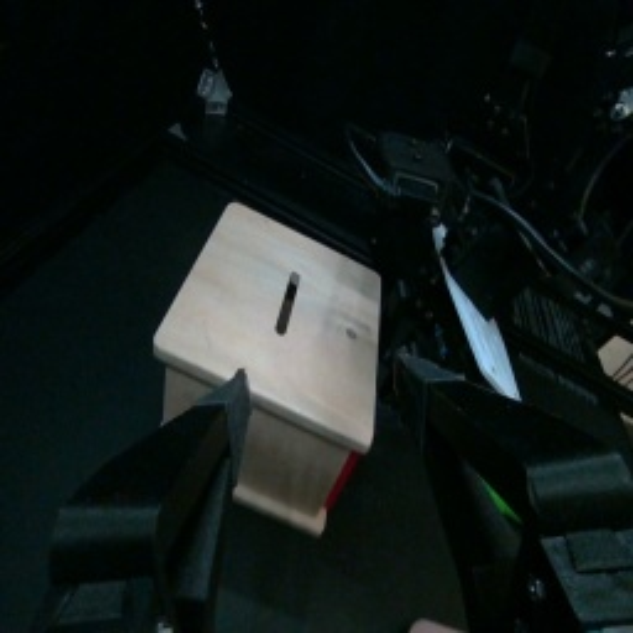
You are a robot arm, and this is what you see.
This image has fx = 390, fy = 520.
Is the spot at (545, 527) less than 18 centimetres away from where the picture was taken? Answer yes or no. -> yes
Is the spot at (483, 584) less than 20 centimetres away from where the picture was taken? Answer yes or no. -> yes
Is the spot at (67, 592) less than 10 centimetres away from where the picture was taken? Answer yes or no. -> yes
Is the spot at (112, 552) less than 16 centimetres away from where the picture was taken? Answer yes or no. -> yes
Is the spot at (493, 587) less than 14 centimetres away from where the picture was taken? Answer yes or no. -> yes
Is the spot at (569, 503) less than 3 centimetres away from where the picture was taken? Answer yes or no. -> no
